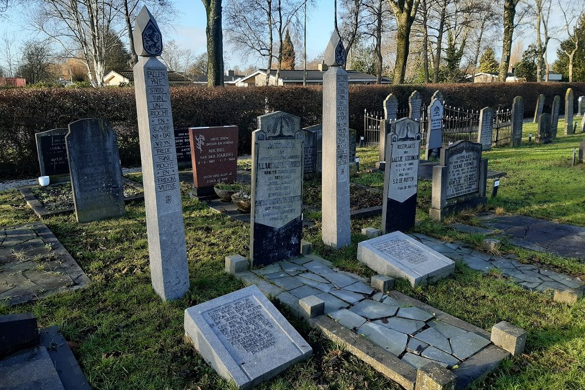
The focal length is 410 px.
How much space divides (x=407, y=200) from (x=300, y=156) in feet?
7.20

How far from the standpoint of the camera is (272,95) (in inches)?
647

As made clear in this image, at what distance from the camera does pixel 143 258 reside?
223 inches

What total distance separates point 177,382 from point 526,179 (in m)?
10.0

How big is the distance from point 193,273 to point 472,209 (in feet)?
17.9

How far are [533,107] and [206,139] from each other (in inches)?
1141

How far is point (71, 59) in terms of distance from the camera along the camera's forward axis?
49.2m

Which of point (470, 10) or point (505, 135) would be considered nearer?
point (505, 135)

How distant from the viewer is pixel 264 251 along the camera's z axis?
17.3 ft

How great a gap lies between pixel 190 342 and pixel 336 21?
28.4 m

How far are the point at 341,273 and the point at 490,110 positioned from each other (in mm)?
11723

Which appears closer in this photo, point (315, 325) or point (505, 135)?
point (315, 325)

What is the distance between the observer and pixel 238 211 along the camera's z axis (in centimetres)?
783

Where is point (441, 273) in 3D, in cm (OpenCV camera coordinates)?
(181, 96, 491)

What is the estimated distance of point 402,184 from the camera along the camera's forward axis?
643cm

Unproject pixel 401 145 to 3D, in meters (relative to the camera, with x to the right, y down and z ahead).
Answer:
(1.68, -0.77, 6.26)

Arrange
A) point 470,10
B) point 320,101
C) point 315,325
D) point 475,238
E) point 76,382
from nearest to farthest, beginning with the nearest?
point 76,382
point 315,325
point 475,238
point 320,101
point 470,10

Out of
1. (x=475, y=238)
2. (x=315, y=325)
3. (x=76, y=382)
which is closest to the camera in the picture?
(x=76, y=382)

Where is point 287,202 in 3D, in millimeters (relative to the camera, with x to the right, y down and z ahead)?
(-66, 93, 5363)

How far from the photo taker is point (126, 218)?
24.5 feet

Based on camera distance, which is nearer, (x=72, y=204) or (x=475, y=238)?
(x=475, y=238)

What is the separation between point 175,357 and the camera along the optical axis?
349cm

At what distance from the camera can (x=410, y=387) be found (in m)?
3.01
